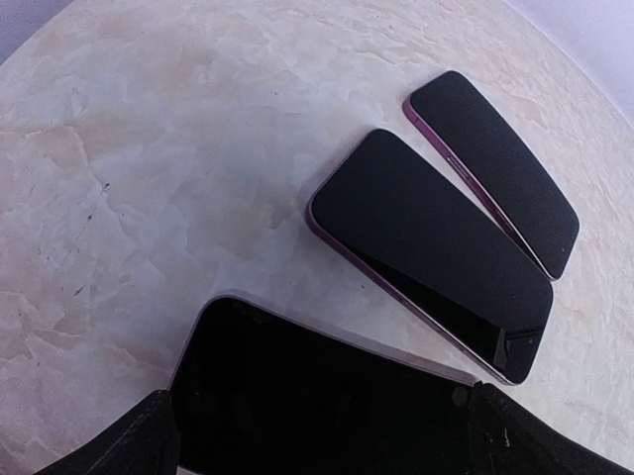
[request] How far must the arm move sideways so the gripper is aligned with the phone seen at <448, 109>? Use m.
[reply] Roughly 0.079 m right for the phone seen at <448, 109>.
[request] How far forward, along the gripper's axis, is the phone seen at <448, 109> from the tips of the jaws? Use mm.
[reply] Around 147 mm to go.
